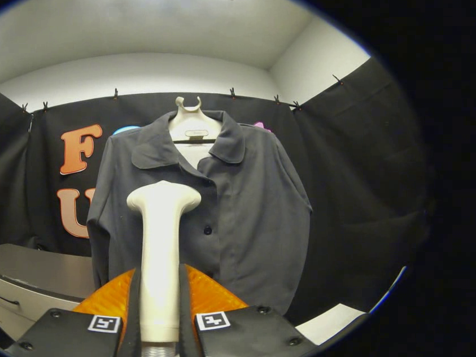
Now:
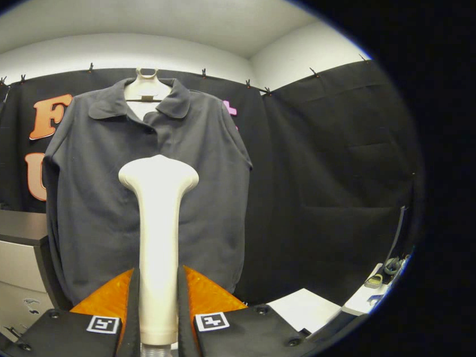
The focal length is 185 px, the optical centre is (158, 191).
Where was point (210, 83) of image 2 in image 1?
[240, 103]
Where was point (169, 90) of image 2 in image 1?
[218, 127]
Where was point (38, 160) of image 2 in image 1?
[71, 196]
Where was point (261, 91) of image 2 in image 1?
[291, 106]
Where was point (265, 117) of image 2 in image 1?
[300, 136]
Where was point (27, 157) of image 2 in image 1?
[60, 192]
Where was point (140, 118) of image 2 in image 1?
[195, 167]
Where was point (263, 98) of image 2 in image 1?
[294, 114]
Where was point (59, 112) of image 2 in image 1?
[89, 145]
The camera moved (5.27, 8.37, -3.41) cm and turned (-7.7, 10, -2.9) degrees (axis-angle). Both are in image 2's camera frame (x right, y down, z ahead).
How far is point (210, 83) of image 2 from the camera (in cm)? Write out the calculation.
In image 1: (240, 103)
Lens distortion: too large to triangulate
Estimated depth ≈ 113.1 cm
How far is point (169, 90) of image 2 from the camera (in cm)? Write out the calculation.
In image 1: (218, 127)
Lens distortion: too large to triangulate
Estimated depth ≈ 41.7 cm
